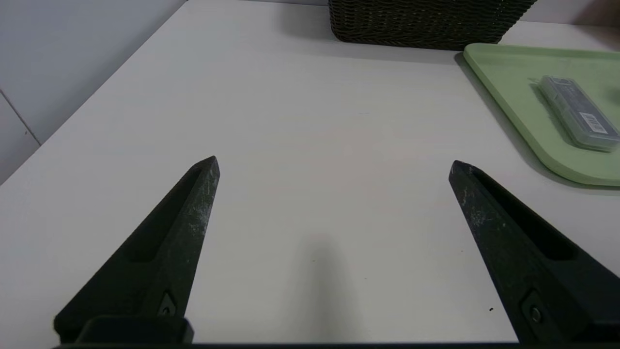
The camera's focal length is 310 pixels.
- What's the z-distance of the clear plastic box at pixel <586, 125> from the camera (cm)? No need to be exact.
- About 29 centimeters
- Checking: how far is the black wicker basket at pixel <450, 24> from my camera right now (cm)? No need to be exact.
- About 41 centimeters
